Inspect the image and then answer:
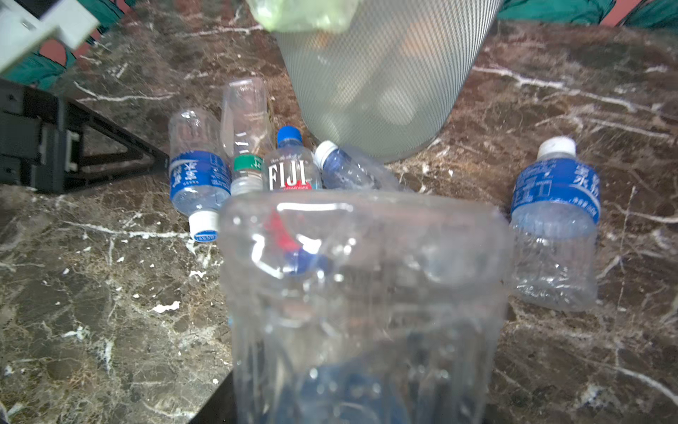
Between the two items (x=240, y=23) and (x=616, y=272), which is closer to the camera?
(x=616, y=272)

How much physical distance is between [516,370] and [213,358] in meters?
0.285

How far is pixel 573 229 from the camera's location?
198mm

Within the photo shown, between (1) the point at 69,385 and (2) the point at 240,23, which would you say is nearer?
(1) the point at 69,385

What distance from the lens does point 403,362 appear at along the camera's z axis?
0.168m

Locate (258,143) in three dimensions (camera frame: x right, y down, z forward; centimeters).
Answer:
(-9.3, -8.5, 28.5)

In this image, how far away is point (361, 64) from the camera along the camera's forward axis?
0.203m

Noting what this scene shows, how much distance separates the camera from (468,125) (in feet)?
1.062

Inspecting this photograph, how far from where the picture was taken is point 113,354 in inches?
9.79

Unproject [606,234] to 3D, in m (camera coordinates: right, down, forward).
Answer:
(0.284, 0.015, 0.249)

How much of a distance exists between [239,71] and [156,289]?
1.157 feet

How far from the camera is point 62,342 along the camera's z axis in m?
0.259

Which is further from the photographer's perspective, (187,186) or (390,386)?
(187,186)

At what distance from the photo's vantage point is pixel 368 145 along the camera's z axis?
0.927 ft

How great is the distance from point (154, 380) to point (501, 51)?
61.1 centimetres

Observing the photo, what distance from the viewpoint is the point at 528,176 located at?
0.770 feet

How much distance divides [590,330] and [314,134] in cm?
34.9
